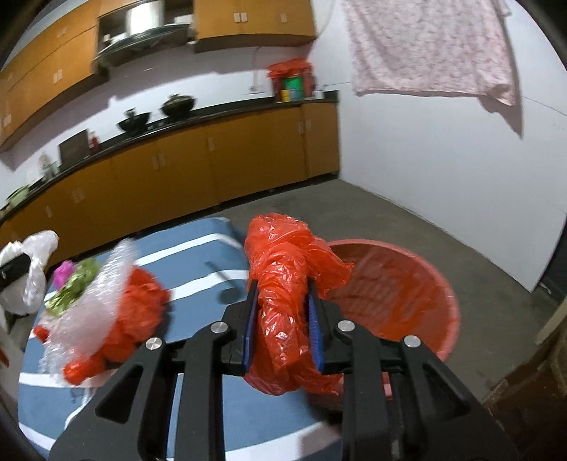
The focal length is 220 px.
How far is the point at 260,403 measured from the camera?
16.2 centimetres

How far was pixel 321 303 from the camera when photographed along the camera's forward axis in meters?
0.095

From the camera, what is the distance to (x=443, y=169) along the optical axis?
1.019 meters

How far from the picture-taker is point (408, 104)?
1051mm

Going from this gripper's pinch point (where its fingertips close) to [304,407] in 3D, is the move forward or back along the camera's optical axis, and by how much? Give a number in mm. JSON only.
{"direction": "forward", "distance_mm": 32}

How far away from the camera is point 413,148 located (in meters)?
1.173

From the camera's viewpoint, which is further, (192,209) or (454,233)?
(192,209)

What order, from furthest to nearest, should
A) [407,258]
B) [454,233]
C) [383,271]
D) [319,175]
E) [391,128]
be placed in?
[319,175], [391,128], [454,233], [383,271], [407,258]

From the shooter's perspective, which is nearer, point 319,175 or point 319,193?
point 319,193

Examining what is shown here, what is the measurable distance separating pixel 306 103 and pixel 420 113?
92.4 cm

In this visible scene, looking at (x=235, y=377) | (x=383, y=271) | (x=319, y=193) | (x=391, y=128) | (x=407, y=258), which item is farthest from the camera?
(x=319, y=193)

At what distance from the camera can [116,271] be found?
0.213 meters

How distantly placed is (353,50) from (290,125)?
2.750 ft

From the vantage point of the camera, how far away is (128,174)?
1271 millimetres

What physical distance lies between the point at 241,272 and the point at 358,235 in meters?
1.042

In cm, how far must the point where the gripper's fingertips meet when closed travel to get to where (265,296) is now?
3.0

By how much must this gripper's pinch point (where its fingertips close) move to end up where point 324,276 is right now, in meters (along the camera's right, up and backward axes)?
(0.024, 0.009, -0.004)

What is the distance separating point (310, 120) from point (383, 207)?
928mm

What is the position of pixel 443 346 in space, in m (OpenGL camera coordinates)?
(0.185, -0.132, -0.176)

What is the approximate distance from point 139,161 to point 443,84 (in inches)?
79.03

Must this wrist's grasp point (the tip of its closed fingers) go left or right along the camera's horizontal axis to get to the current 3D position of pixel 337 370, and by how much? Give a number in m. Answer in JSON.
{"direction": "right", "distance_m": 0.018}

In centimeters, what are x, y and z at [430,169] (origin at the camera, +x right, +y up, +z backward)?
(92.2, 39.3, -110.7)

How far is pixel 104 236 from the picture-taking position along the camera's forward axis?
135.1 centimetres

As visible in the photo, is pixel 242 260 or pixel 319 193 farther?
pixel 319 193

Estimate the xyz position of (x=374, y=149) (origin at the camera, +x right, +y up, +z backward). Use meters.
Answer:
(0.706, 0.642, -1.508)

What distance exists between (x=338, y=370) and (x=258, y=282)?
0.063 meters

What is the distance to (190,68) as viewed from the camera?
1.484 meters
